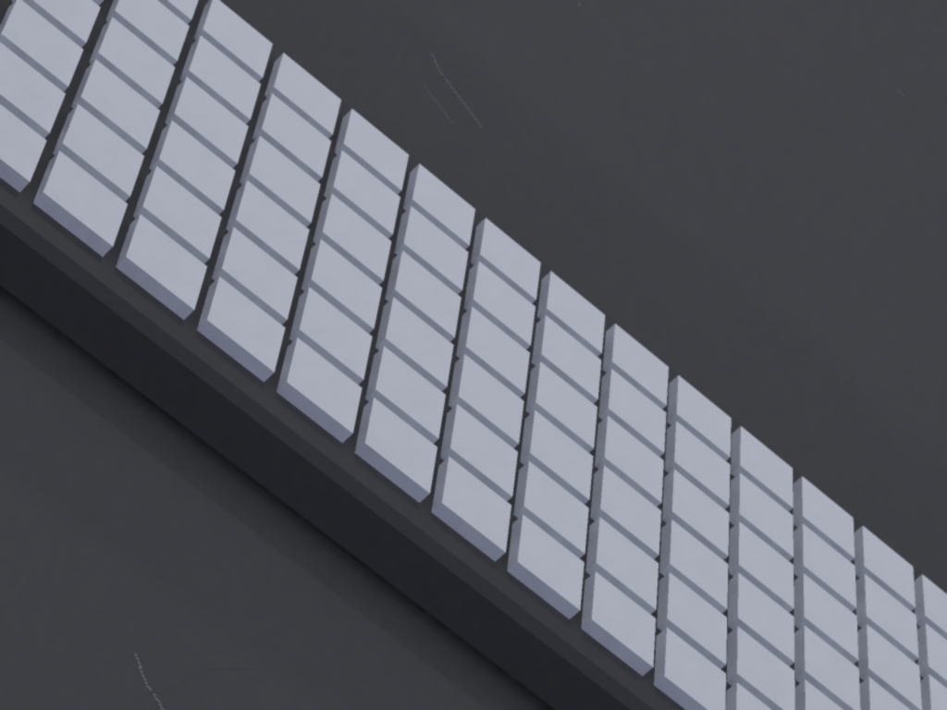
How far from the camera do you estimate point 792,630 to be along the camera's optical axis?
0.690 meters

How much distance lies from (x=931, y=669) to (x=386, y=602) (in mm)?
159

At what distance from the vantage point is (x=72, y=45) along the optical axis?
25.08 inches

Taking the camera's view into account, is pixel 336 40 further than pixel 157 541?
Yes

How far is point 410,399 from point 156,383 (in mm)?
59

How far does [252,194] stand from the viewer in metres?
0.649

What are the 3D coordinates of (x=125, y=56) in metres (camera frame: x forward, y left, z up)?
(0.649, 0.068, 0.058)

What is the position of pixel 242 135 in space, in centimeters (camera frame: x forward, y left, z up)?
(66.2, 4.6, 4.4)

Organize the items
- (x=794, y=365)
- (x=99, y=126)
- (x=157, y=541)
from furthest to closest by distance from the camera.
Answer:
(x=794, y=365) → (x=99, y=126) → (x=157, y=541)

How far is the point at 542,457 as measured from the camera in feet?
2.173

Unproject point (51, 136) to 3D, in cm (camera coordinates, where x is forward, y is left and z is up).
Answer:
(61.5, 7.8, 4.0)

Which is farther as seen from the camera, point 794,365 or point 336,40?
point 794,365

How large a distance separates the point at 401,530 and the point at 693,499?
102 millimetres

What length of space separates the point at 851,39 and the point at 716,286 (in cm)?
22.5

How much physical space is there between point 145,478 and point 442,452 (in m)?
0.072

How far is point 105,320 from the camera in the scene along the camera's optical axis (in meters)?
0.596

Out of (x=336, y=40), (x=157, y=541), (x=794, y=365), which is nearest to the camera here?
(x=157, y=541)

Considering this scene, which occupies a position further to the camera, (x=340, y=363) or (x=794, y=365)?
(x=794, y=365)

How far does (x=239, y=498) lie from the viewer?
23.92 inches

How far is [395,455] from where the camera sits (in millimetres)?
621

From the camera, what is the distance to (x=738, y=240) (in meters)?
0.858

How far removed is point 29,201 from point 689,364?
234 mm

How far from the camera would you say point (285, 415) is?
1.997 feet
